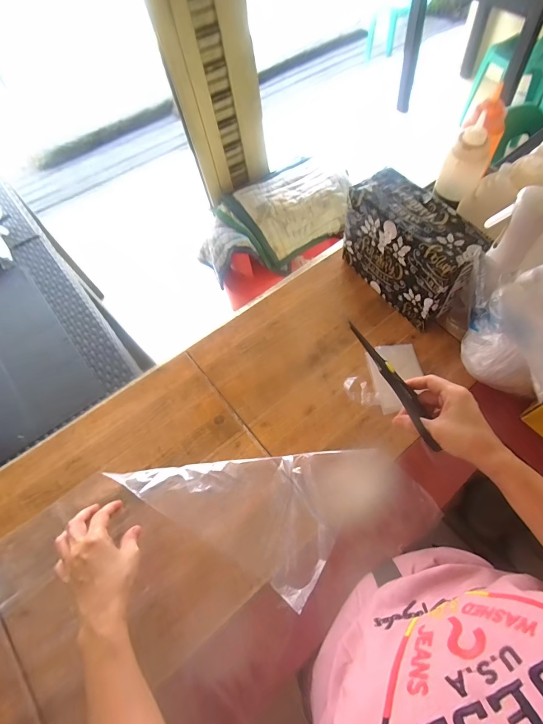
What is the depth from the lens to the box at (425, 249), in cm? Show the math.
Edge pixels: (348, 191), (460, 287)
True span parallel to the image plane ≈ 27.1 cm
Span in the image = √((460 - 348)² + (287 - 191)²) = 148 px
Focal length ≈ 350 px
Depth = focal length × true span / span in the image = 350 × 27.1 / 148 = 64.1 cm
